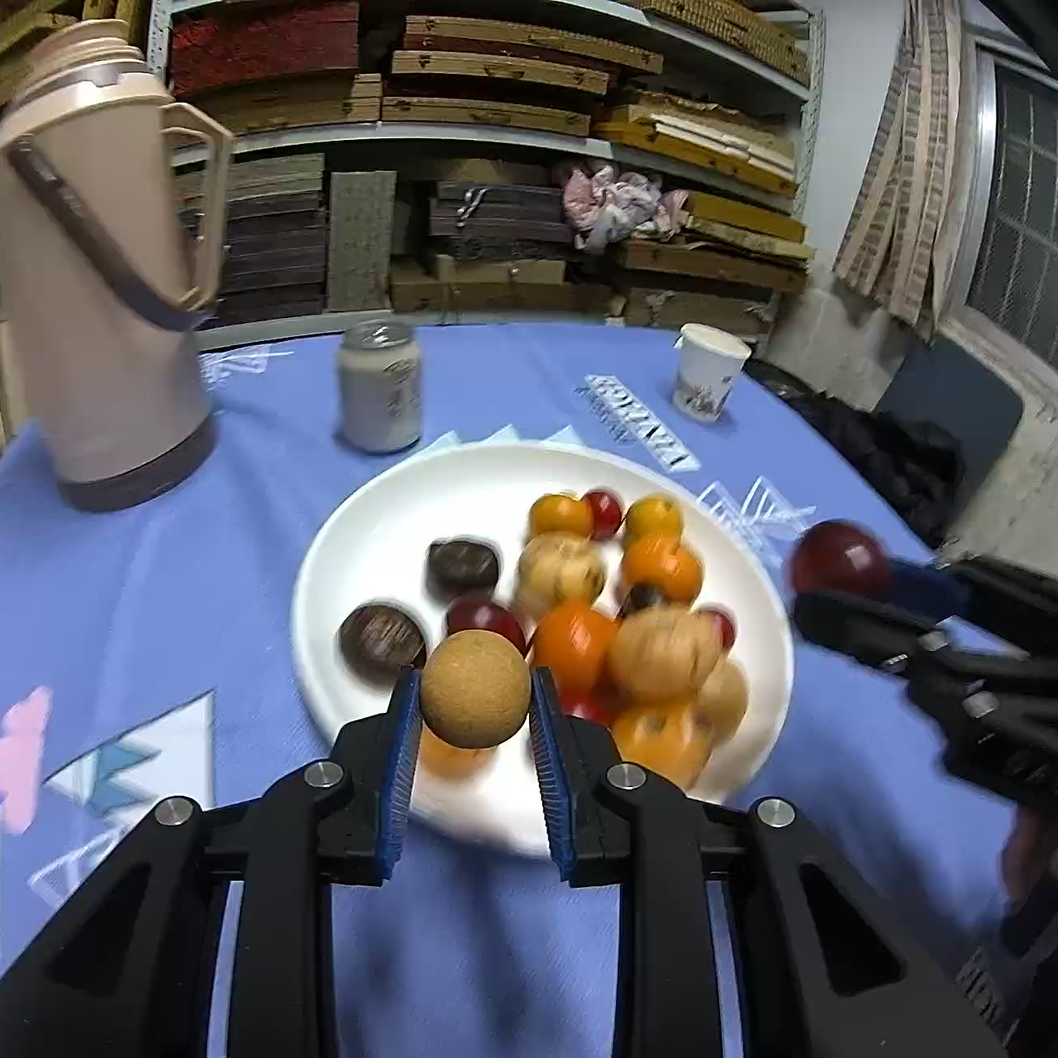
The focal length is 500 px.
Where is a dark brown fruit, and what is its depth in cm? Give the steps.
Pixel: (381, 637)
Edges: (346, 661), (416, 622)
Size in pixels = sqrt((416 - 346)^2 + (661 - 622)^2) = 80 px
Real size ≈ 3.7 cm
Distance = focal length * real size / size in pixels = 500 * 3.7 / 80 = 23.1 cm
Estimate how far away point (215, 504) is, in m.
0.324
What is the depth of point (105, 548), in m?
0.284
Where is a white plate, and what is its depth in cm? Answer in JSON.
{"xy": [471, 490], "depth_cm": 32.1}
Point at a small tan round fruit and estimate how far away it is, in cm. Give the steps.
Pixel: (475, 692)
Edges: (475, 629), (475, 749)
Size in pixels = 749 - 629 = 120 px
Real size ≈ 2.8 cm
Distance = focal length * real size / size in pixels = 500 * 2.8 / 120 = 11.7 cm
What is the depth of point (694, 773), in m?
0.174
